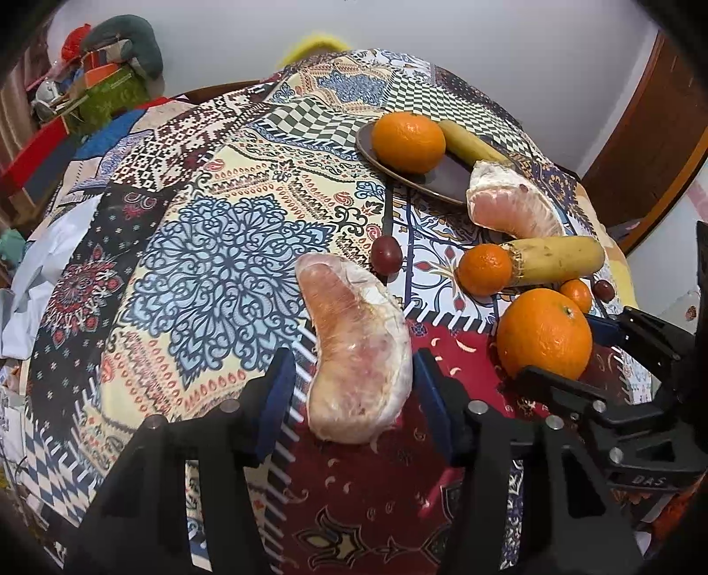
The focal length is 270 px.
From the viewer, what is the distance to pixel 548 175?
29.8cm

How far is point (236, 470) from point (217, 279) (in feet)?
0.354

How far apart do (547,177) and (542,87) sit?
61.13 inches

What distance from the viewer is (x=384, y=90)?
1.216 feet

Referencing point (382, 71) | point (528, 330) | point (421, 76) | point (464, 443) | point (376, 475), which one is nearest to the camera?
point (464, 443)

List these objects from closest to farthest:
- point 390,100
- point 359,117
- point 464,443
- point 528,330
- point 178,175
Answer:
point 464,443
point 528,330
point 178,175
point 359,117
point 390,100

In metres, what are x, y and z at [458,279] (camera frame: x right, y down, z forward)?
(0.069, -0.004, 0.171)

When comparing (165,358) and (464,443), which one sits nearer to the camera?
(464,443)

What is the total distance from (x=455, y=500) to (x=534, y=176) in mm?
373

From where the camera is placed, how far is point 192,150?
8.54 inches

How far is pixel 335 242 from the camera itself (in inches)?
6.78

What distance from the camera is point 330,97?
312 millimetres

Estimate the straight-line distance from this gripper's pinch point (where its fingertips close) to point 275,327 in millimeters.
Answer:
41

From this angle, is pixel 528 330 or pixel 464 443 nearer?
pixel 464 443

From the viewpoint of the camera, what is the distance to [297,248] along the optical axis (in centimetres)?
16.0

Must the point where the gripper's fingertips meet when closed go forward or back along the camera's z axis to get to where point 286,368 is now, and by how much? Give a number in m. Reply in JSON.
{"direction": "back", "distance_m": 0.025}

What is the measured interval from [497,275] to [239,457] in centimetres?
15.8

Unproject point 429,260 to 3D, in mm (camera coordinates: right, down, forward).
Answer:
(49, -16, 173)

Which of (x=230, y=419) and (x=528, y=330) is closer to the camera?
(x=230, y=419)

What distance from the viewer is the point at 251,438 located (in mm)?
66

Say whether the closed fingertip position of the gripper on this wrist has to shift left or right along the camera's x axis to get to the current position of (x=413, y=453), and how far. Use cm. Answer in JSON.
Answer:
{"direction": "right", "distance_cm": 2.7}

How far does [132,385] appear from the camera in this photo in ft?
0.324

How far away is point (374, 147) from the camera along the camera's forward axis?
8.25 inches

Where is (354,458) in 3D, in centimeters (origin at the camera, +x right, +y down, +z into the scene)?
(0.0, 7.4, 10.0)

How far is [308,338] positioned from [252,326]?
0.029 metres

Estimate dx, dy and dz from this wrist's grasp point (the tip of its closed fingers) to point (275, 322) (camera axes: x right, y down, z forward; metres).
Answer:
(-0.040, -0.016, 0.002)
